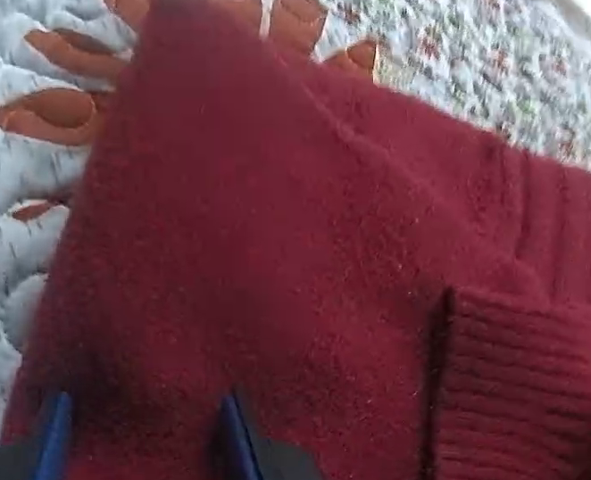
The depth of the surface at (204, 30) minus the depth of the surface at (308, 478) comes out to 6.7 centimeters.
The distance between the camera and the surface at (360, 264) comes out to 15.1 centimeters.
The surface at (115, 431) sits 10.7 centimeters from the camera.
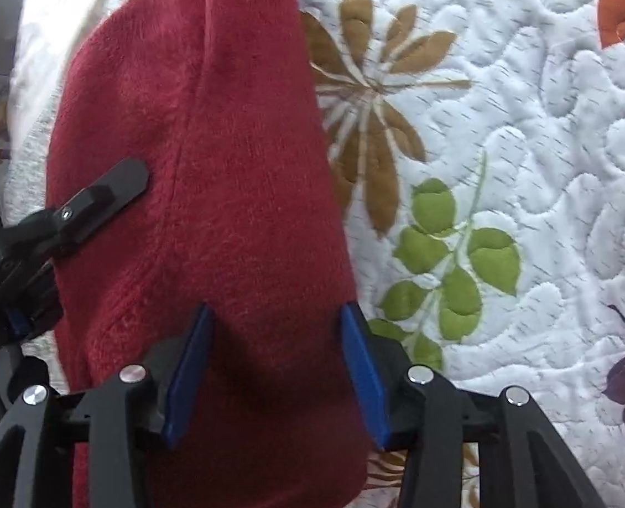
The distance between the camera and the surface at (149, 221) comes out to 12.0 centimeters.
The surface at (211, 213) sits 11.7 centimeters from the camera.
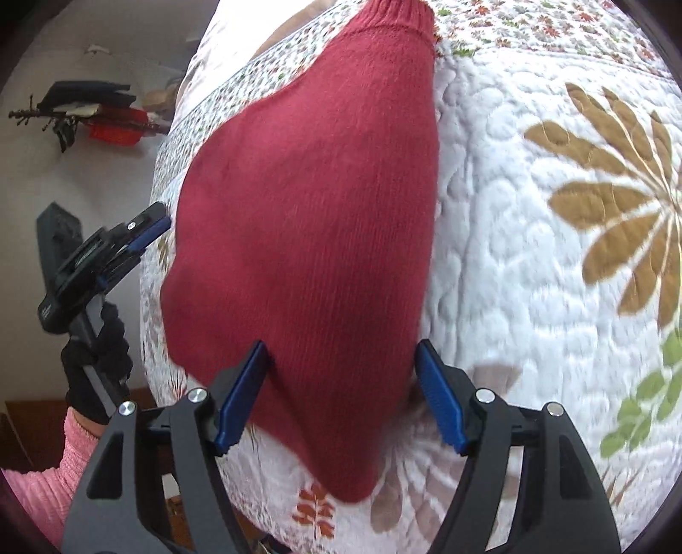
The distance between the camera and the surface at (368, 233) comes out to 10.7 centimeters.
The surface at (521, 253) sits 10.1 centimeters from the camera.
